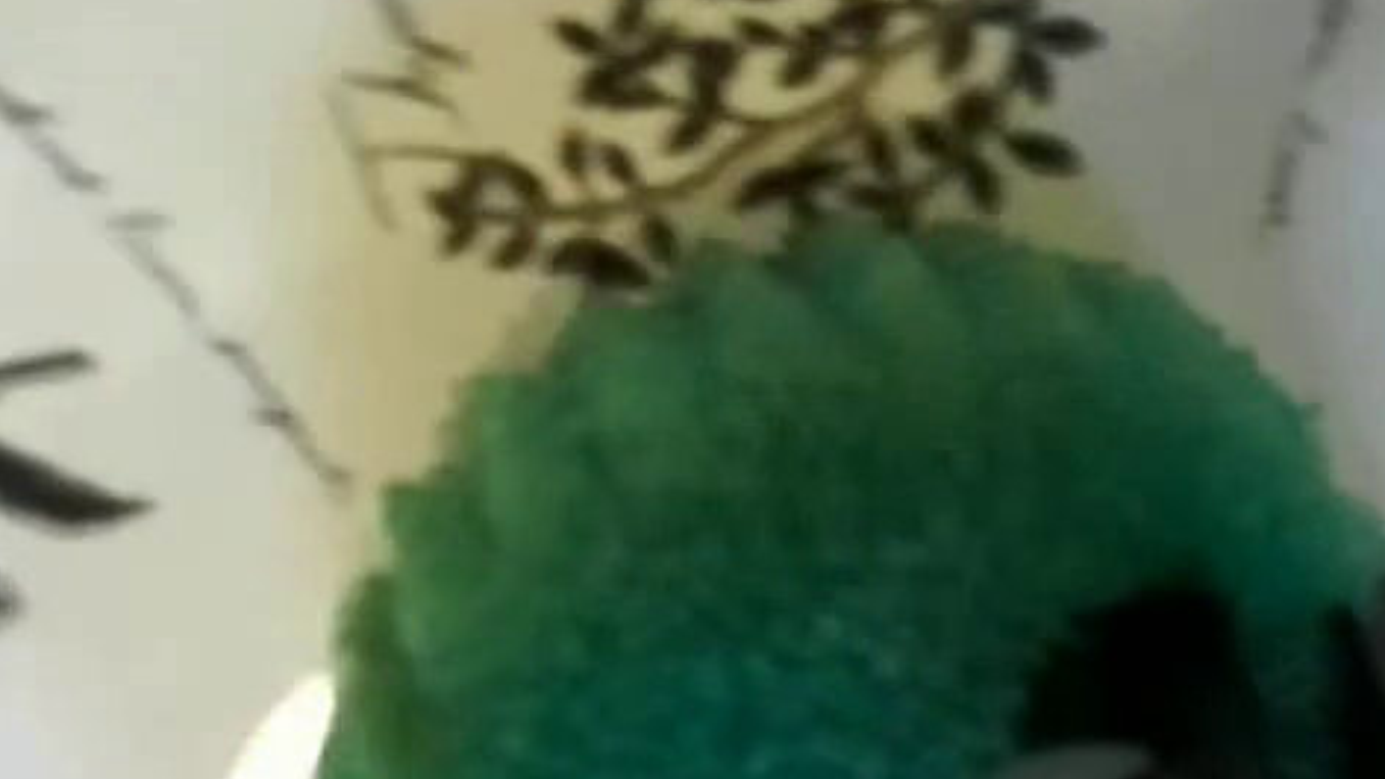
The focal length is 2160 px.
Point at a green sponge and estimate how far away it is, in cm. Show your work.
Location: (757, 542)
Edges: (334, 733), (1320, 450)
Apparent size = sqrt((1320 - 334)^2 + (733 - 450)^2) = 1026 px
Physical size: about 7.6 cm
Distance from the camera = focal length * physical size / apparent size = 2160 * 7.6 / 1026 = 16.0 cm
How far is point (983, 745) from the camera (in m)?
0.152
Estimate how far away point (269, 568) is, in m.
0.187
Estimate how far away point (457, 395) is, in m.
0.185
